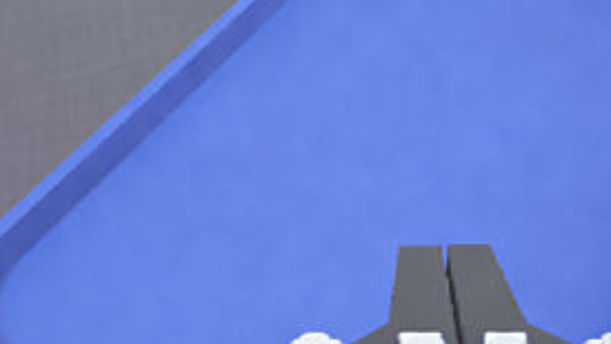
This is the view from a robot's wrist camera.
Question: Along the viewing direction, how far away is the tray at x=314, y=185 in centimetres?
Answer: 24.8

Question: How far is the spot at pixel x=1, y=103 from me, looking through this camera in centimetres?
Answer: 29.6

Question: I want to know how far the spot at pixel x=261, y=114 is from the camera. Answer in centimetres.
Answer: 27.0

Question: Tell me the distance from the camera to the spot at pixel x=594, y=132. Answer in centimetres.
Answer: 24.4

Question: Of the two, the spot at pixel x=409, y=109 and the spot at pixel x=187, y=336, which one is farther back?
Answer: spot at pixel x=409, y=109

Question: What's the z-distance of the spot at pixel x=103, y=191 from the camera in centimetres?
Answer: 25.9

